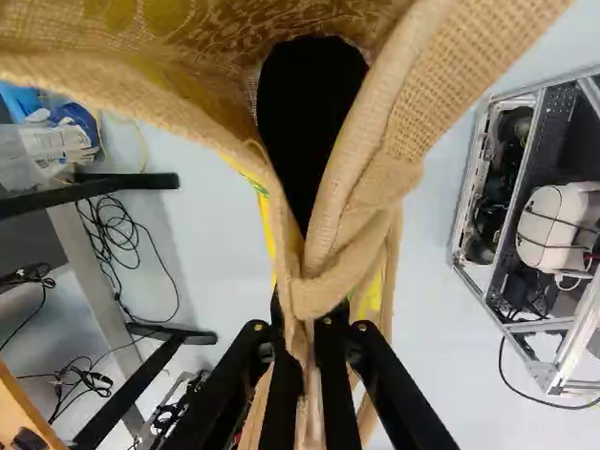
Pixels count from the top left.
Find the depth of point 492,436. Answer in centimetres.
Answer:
112.6 centimetres
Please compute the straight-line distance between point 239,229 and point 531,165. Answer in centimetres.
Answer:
95.5 centimetres
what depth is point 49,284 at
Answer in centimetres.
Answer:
99.2 centimetres
